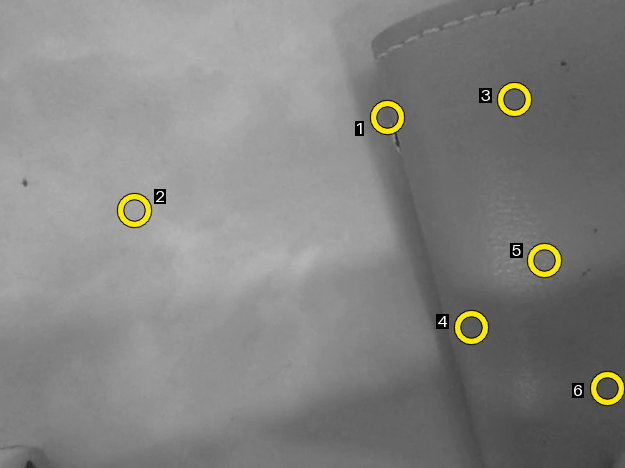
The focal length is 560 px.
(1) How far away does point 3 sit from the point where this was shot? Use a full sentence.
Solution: Along the camera's viewing axis, point 3 is 8.8 centimetres out.
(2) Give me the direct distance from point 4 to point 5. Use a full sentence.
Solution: distance from point 4 to point 5 is roughly 1.5 centimetres
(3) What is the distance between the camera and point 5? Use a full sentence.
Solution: Measured from the camera, point 5 is 8.6 centimetres away.
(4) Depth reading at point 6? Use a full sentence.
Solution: From where the picture was taken, point 6 is about 8.7 centimetres away.
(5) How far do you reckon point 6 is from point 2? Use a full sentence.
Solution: Taking depth into account, point 6 and point 2 are 8.2 centimetres apart.
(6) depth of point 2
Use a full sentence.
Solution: Along the camera's viewing axis, point 2 is 9.5 centimetres out.
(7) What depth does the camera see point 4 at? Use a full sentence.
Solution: From where the picture was taken, point 4 is about 8.9 centimetres away.
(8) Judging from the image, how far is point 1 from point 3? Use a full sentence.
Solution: The straight-line distance between point 1 and point 3 is 2.3 centimetres.
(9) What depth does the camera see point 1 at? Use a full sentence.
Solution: Point 1 lies at roughly 10.2 centimetres from the camera.
